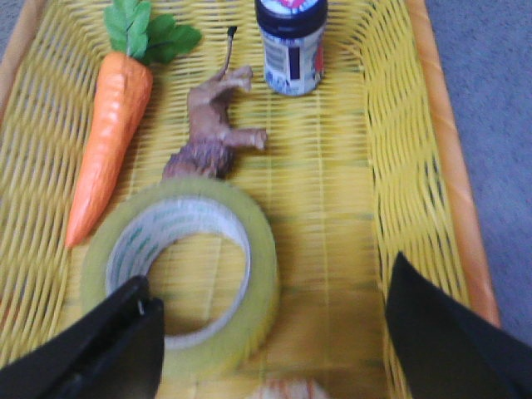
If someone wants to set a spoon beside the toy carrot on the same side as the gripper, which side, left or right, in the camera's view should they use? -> right
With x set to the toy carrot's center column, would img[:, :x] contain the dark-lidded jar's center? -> no
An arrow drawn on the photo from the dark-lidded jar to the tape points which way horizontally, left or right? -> left
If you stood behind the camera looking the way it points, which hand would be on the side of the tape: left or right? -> left
